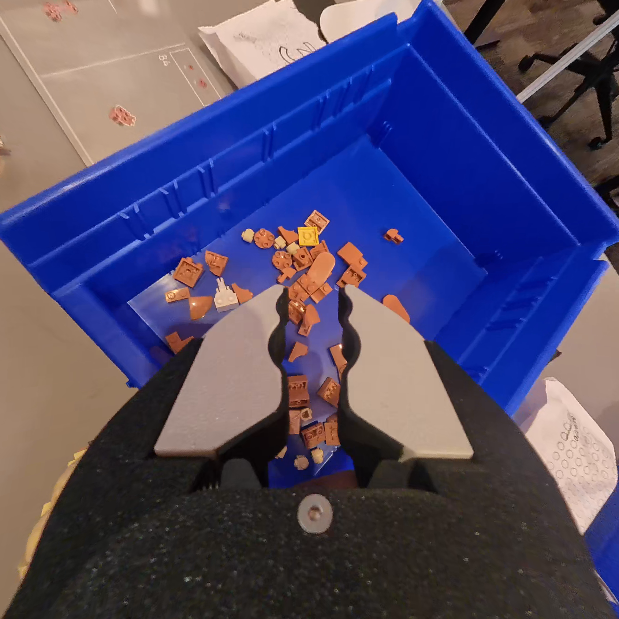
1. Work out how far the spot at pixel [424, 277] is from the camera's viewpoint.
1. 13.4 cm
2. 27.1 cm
2.
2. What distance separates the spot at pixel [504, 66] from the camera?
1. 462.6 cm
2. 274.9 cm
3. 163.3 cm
3.
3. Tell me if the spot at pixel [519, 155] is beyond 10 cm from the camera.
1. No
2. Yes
2.
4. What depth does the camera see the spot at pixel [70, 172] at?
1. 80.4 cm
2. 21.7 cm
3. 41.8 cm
2.
